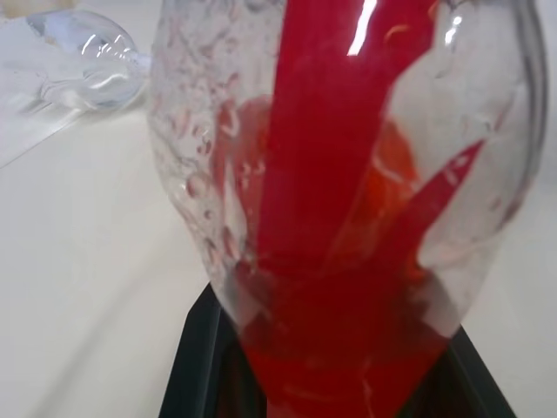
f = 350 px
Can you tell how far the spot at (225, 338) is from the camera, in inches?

2.5 in

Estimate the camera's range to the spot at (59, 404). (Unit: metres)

0.132 m

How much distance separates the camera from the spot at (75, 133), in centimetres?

25.4 cm

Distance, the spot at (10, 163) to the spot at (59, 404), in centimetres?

18.3 cm

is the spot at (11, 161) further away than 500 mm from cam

No

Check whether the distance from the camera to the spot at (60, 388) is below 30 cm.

Yes

